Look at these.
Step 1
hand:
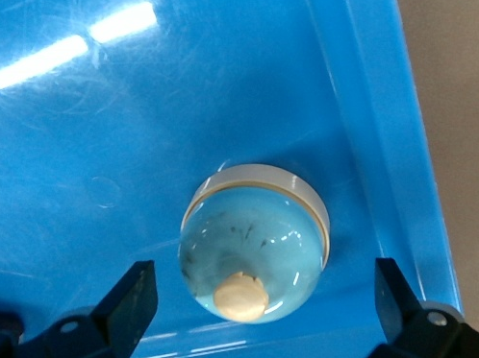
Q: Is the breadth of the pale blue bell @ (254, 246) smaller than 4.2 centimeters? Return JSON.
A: {"estimate": false}
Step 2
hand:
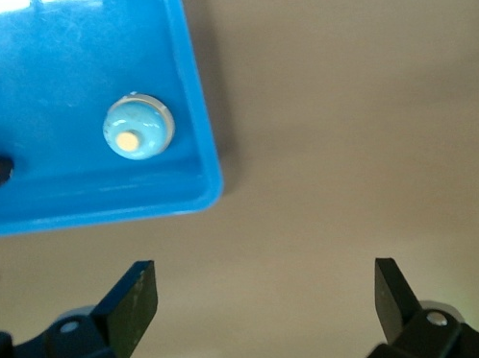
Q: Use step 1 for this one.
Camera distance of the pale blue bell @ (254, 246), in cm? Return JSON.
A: {"estimate_cm": 13.3}
